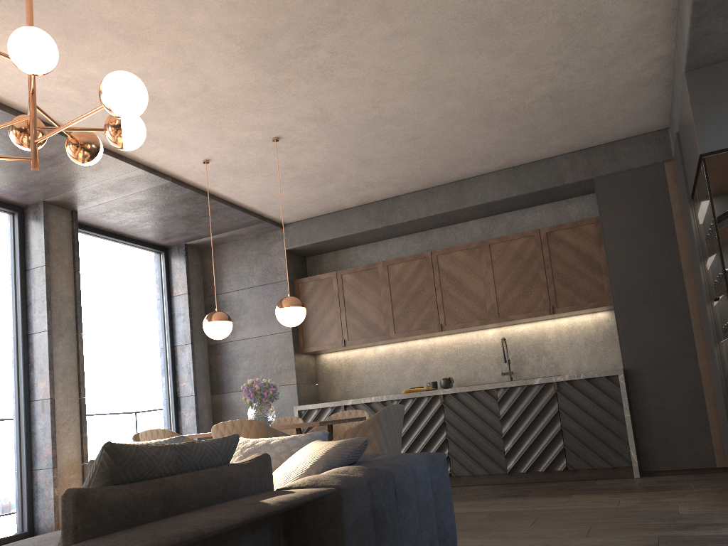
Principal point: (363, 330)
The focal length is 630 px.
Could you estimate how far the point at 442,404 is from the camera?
246 inches

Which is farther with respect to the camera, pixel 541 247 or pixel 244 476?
pixel 541 247

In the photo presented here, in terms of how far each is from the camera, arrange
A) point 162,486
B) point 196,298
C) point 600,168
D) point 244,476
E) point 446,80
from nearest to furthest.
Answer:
point 162,486, point 244,476, point 446,80, point 600,168, point 196,298

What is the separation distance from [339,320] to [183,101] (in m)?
3.22

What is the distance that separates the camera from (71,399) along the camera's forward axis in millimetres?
5719

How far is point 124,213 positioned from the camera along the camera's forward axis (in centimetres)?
626

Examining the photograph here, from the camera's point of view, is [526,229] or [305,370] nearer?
[526,229]

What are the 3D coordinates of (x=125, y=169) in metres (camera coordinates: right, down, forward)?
(-1.99, -1.34, 5.24)

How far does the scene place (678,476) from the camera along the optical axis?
529 centimetres

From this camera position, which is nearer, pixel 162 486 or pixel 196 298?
pixel 162 486

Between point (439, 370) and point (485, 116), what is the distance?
9.26ft

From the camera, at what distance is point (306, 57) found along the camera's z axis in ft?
13.1

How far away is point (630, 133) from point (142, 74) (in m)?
4.20

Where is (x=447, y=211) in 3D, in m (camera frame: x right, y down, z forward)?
(0.86, -1.23, 6.47)

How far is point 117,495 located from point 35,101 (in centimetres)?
228

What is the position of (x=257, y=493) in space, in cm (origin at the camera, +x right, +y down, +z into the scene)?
(-33, 50, 194)

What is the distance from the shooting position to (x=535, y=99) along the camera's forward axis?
15.9 feet

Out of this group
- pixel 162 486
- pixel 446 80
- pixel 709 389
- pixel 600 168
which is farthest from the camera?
pixel 600 168

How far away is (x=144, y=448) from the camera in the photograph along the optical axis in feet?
5.39

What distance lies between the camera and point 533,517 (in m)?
4.14

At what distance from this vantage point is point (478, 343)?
6.72 m

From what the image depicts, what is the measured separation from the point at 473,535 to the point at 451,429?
2432mm

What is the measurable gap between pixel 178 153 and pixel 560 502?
4.06 meters
